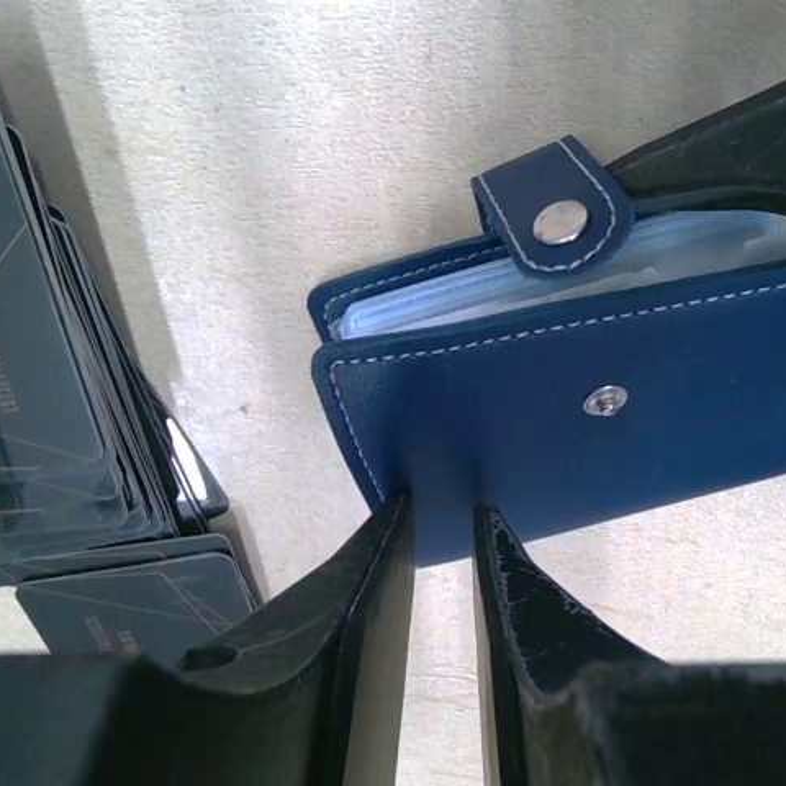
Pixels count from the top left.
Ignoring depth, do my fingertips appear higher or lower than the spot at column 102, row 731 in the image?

higher

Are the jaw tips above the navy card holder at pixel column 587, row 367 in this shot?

no

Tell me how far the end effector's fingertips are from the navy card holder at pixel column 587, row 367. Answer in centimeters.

4.5

